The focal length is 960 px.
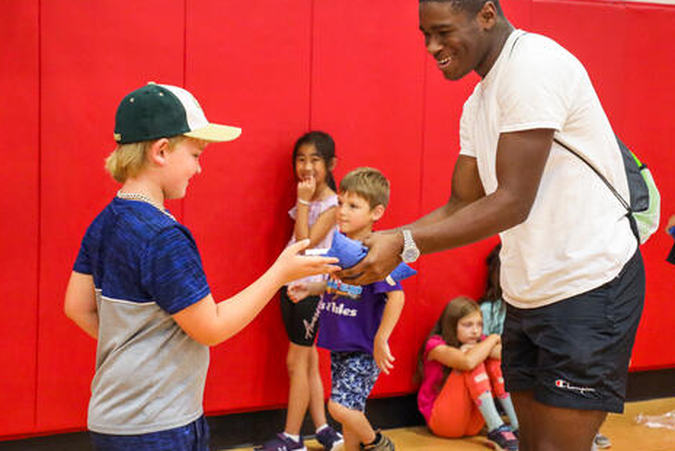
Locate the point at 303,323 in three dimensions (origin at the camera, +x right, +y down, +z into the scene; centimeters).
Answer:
(-17, 50, 490)

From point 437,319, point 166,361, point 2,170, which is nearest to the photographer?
point 166,361

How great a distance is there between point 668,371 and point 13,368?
13.7 ft

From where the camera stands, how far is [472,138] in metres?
2.60

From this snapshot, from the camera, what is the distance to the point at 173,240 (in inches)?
86.3

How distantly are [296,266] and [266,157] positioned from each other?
2.75 m

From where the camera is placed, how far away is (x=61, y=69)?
445 centimetres

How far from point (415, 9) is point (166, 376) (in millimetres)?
3662

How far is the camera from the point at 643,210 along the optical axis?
8.05 feet

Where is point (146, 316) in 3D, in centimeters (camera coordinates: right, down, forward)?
(-44, 21, 222)

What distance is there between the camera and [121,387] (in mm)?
2205

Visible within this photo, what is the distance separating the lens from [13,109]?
4332 mm

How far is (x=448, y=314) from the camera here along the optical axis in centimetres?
540

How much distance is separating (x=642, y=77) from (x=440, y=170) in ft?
5.26

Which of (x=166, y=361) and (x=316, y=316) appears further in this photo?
(x=316, y=316)

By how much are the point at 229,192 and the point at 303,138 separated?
472 millimetres

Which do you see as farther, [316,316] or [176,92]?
[316,316]

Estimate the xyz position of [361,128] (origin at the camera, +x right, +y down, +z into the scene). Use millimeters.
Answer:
(130, -528, 5278)

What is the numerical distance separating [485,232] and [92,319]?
1.00 metres

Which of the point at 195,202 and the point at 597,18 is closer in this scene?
the point at 195,202

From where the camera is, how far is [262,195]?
5018 millimetres

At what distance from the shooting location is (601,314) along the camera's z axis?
7.55 feet

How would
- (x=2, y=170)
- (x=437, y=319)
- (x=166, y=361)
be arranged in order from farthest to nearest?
(x=437, y=319) > (x=2, y=170) > (x=166, y=361)
